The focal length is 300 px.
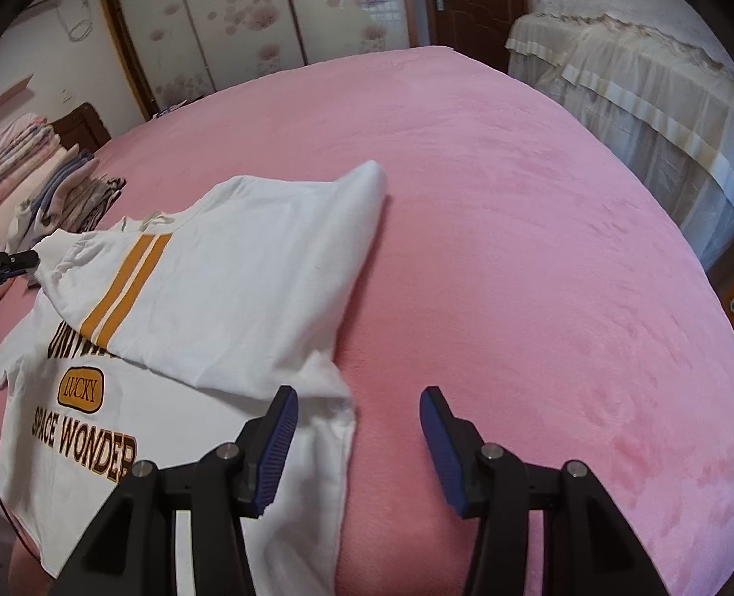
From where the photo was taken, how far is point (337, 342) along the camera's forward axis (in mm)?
170

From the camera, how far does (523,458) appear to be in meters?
0.116

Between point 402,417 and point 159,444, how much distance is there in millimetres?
149

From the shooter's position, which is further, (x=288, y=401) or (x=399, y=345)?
(x=399, y=345)

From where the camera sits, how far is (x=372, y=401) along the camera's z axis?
14.7 centimetres

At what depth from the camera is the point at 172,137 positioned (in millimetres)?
668

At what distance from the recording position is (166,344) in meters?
0.183

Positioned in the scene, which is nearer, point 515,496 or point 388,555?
point 515,496

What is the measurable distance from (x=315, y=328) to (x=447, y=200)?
155 mm

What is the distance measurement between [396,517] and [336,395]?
0.066m

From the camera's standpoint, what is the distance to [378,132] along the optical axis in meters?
0.340

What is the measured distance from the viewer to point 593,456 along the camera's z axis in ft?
0.343

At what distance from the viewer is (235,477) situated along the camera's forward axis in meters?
0.063

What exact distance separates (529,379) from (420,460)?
2.76 inches

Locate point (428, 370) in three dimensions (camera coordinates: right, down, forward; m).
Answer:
(0.032, 0.038, 0.152)

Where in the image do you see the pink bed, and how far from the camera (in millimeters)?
[531, 231], 199 millimeters

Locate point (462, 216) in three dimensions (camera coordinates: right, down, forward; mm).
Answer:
(73, -63, 217)

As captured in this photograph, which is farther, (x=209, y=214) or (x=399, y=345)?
(x=209, y=214)
